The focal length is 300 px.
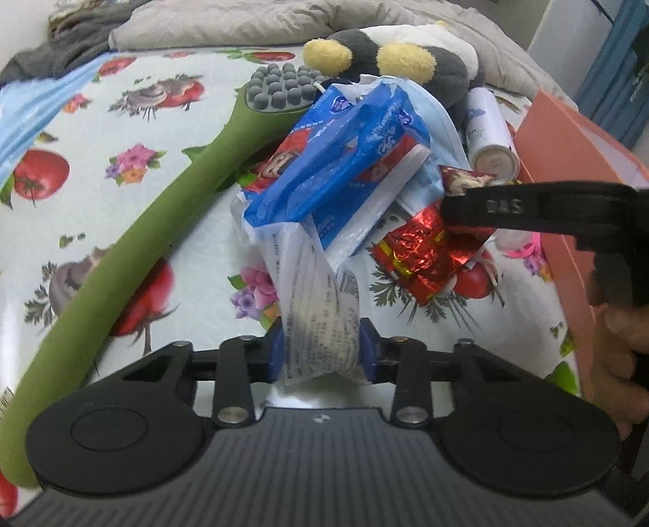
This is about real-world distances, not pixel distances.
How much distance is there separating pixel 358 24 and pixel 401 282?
0.493 meters

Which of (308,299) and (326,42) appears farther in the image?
(326,42)

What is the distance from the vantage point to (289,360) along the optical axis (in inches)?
5.29

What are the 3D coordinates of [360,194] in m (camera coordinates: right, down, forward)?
(0.025, -0.039, 0.199)

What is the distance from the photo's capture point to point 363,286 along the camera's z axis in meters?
0.202

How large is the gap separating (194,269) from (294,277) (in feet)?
0.282

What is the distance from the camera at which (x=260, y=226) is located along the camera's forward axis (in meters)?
0.159

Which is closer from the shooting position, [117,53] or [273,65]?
[273,65]

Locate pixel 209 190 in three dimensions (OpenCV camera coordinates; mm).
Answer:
(-84, -46, 209)

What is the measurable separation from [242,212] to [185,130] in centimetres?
16.5

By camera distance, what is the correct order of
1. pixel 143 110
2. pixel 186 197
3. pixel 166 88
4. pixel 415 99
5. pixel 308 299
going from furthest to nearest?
pixel 166 88
pixel 143 110
pixel 415 99
pixel 186 197
pixel 308 299

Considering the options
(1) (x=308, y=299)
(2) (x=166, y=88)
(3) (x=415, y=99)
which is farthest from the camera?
(2) (x=166, y=88)

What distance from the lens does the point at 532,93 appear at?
1.879 ft

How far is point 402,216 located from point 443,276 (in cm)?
6.2

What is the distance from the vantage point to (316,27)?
419mm

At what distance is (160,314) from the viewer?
0.162 metres

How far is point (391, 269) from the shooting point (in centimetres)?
20.7

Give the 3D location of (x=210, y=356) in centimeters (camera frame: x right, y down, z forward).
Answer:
(-3.8, 3.5, 9.2)

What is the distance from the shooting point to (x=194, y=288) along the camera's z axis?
17.8cm

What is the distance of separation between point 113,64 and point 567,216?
554mm

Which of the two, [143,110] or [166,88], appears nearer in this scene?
[143,110]

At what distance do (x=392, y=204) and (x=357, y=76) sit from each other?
172 millimetres

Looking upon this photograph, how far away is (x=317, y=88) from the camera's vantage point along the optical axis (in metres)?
0.258
